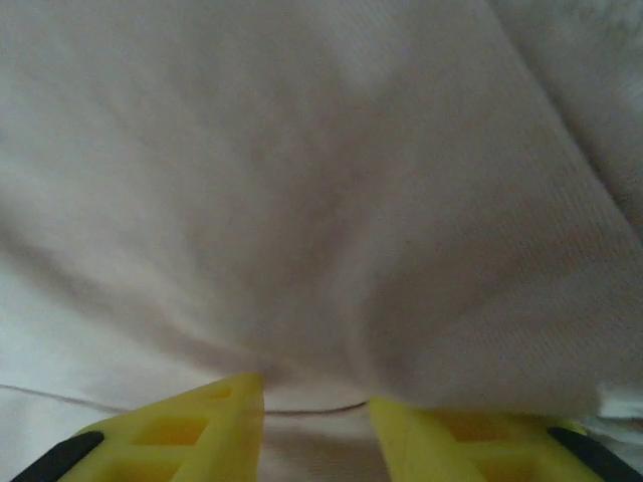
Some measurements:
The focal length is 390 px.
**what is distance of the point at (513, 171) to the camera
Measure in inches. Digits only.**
2.3

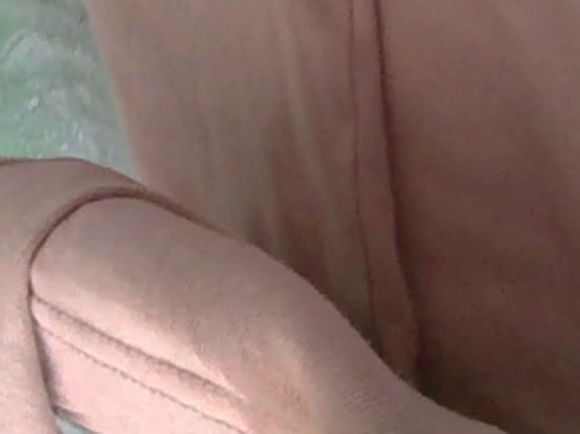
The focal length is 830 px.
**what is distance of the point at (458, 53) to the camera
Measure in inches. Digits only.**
7.3

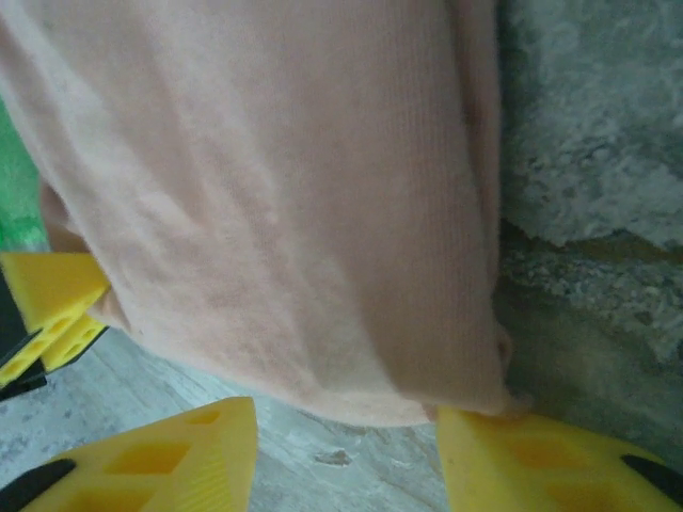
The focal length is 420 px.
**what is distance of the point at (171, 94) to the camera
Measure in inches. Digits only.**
3.7

